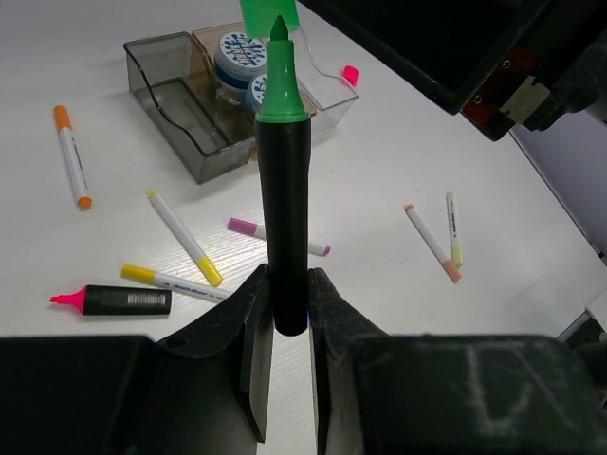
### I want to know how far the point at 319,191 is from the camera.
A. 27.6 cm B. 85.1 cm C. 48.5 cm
C

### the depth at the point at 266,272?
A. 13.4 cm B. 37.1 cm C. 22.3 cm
A

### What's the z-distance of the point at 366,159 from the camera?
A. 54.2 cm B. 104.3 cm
A

